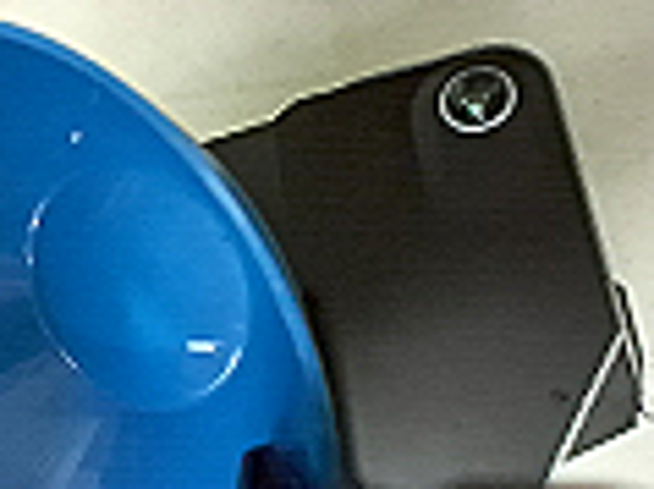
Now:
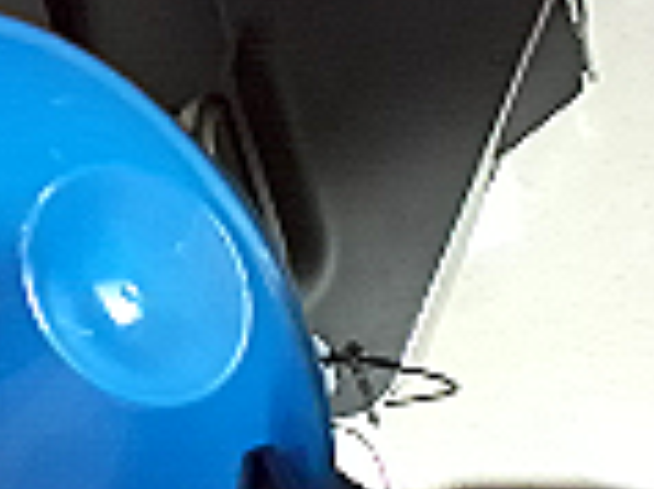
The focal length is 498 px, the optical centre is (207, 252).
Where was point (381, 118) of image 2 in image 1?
[434, 415]
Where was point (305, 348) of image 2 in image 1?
on the gripper
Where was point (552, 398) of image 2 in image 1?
out of view
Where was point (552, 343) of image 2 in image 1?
out of view
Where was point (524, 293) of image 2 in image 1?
out of view
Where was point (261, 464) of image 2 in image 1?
on the gripper
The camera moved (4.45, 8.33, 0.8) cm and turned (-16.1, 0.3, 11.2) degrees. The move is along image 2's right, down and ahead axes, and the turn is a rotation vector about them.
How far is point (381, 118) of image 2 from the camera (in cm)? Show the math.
In image 1: (434, 415)
Lens distortion: small
With the camera's turn undone = (434, 415) rotated by (16.1, -0.3, -11.2) degrees = (435, 226)
Shift in y = 226 - 118 = 108 px
Pixels from centre = 226 - 252 = -26 px
Depth = (focal length · move down - pixels from centre · move ahead) / shift = (498 · 8.33 - (-26) · 0.8) / 108 = (4148.34 - (-20.8)) / 108 = 4169.14 / 108 = 38.6 cm
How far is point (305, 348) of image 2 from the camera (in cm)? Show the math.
In image 1: it moves with the camera, so can't triangulate
Estimated depth ≈ 10.2 cm
